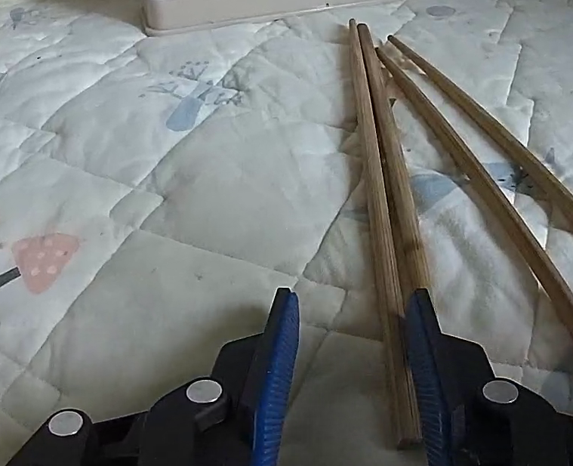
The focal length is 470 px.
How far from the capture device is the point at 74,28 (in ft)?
0.92

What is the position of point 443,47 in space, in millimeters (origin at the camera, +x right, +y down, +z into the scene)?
(92, -111, 251)

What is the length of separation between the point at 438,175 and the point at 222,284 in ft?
0.30

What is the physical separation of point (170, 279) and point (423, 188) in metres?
0.10

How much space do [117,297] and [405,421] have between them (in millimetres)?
92

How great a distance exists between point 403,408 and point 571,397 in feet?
0.17

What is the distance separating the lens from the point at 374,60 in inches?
8.99

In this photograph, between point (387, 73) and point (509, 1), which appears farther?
point (509, 1)

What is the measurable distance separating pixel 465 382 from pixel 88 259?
0.12 m

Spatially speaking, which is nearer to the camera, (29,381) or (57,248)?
(29,381)

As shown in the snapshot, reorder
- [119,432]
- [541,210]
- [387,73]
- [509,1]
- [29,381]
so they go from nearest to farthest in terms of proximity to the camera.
[119,432]
[29,381]
[541,210]
[387,73]
[509,1]

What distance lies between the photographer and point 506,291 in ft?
0.45

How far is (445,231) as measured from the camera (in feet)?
0.51

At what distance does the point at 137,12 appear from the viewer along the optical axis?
11.46 inches

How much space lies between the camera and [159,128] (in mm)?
197

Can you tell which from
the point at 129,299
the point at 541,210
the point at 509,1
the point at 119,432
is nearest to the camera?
the point at 119,432

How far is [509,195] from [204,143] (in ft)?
0.41

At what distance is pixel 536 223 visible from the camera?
0.516 ft

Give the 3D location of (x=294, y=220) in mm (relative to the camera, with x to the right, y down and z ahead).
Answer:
(3, -4, 161)

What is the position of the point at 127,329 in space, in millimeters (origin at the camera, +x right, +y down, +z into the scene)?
(-48, 29, 133)

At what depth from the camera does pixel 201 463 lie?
7.0 cm

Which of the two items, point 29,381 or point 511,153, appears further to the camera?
point 511,153

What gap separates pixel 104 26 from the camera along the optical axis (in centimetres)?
27.8
